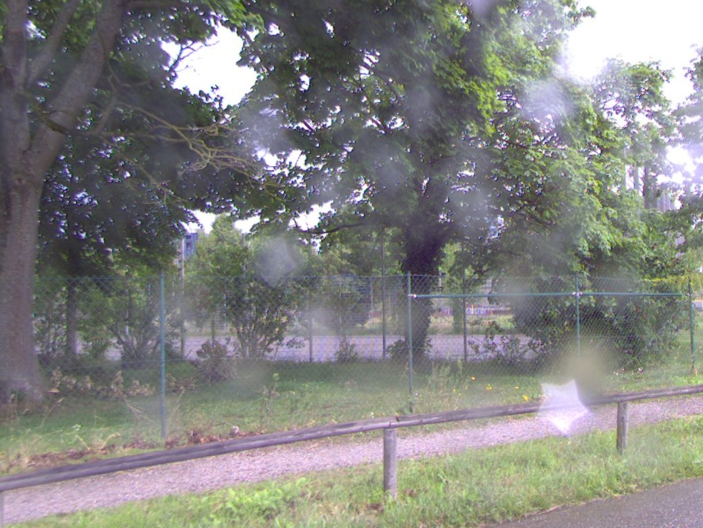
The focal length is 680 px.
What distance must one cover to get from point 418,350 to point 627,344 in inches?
198

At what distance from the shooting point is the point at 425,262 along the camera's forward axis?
17.0 meters

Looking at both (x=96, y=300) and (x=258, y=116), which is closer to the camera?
(x=258, y=116)

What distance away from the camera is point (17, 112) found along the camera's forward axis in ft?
35.1

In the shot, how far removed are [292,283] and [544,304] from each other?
858 centimetres

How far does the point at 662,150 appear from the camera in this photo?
71.2ft

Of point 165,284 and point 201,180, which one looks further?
point 165,284

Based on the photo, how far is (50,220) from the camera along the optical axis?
16.3m

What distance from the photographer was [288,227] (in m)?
20.0

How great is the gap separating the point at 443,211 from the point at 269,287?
19.5ft

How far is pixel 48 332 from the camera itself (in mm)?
23577

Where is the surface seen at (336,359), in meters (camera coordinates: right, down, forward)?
(-0.36, 2.39, 17.91)

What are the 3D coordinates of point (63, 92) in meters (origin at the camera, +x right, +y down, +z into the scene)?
(-4.30, -2.47, 10.73)

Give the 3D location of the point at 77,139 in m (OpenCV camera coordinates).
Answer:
(-5.86, -2.57, 15.32)

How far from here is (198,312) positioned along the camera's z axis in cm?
2290

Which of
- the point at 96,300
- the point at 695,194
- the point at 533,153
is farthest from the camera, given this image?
the point at 96,300

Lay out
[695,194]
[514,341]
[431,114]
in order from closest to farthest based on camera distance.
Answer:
[431,114] → [514,341] → [695,194]

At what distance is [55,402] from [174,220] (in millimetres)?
9522

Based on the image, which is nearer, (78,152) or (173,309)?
(78,152)

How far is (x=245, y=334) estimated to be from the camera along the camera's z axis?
19.8 meters

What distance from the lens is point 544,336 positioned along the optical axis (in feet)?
48.0

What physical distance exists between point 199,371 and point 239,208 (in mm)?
5322

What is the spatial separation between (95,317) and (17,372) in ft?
44.9
